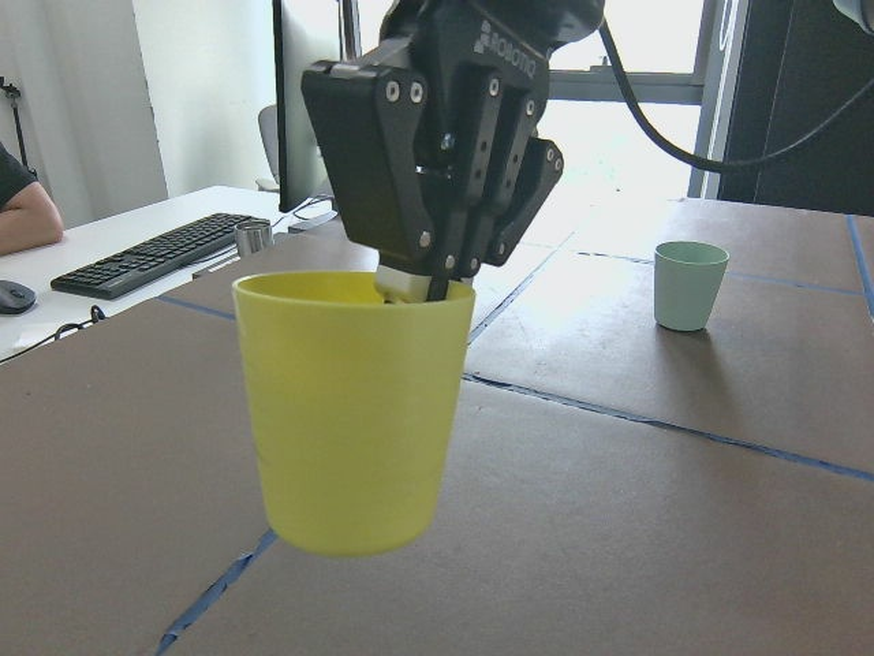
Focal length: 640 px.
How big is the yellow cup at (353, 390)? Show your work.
Actual size ≈ 12.1 cm
Edges: (353, 272), (353, 554)
Apparent size = 554 − 272 = 282 px
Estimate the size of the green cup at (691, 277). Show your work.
Actual size ≈ 10.0 cm
Edges: (691, 242), (691, 330)
Apparent size = 330 − 242 = 88 px
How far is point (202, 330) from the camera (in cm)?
71.0
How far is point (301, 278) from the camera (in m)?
0.282
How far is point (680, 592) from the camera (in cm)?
37.9
